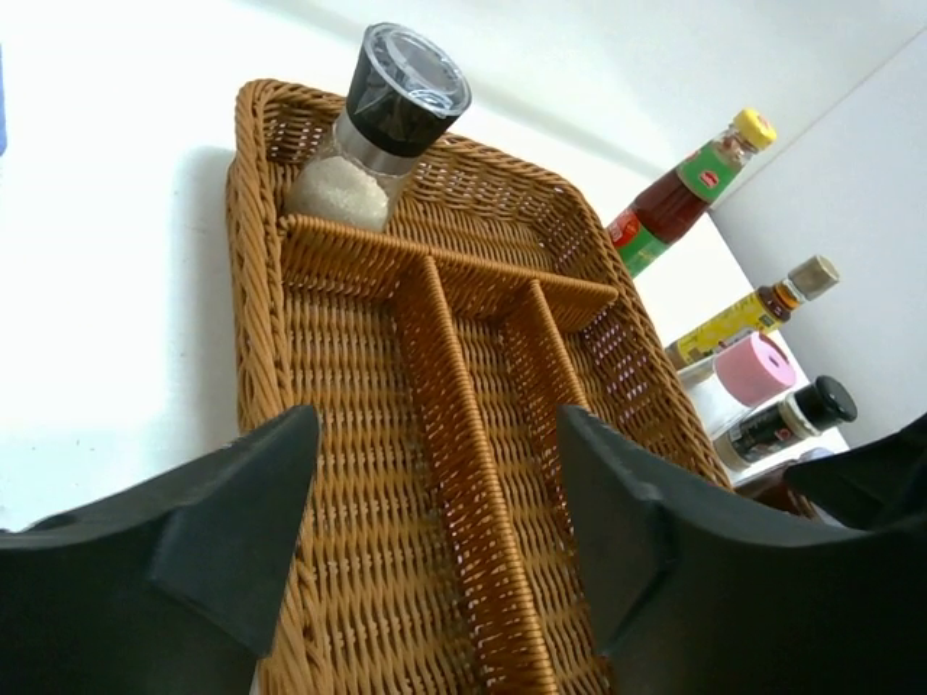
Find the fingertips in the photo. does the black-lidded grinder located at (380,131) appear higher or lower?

higher

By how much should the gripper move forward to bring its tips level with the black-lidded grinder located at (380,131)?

approximately 0.190 m

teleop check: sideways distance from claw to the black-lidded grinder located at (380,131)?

left 0.033 m

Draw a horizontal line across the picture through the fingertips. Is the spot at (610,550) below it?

yes

